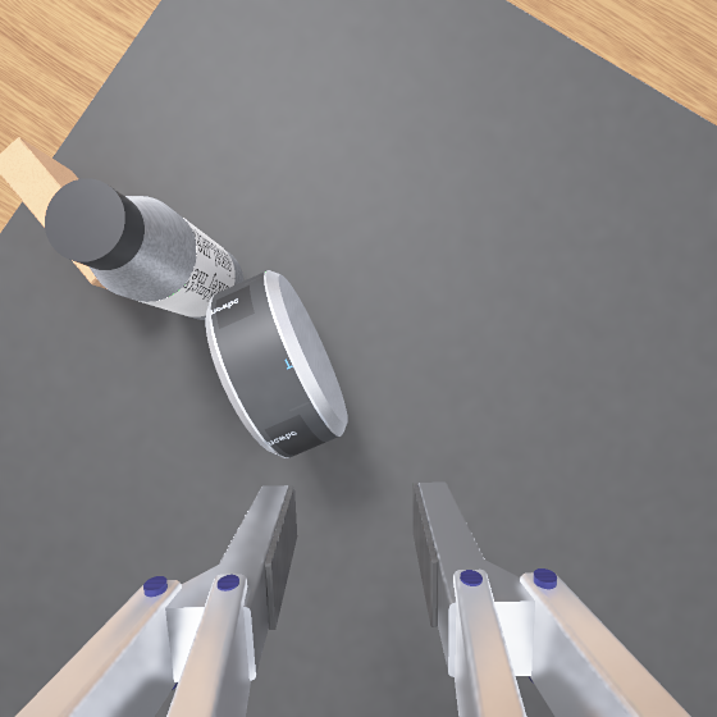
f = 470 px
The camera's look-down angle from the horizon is 85 degrees.
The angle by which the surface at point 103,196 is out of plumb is 90 degrees.
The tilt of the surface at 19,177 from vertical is 90 degrees.
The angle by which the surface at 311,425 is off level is 50 degrees.
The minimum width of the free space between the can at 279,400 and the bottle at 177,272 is 0.008 meters.
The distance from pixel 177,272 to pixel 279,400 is 0.070 meters.
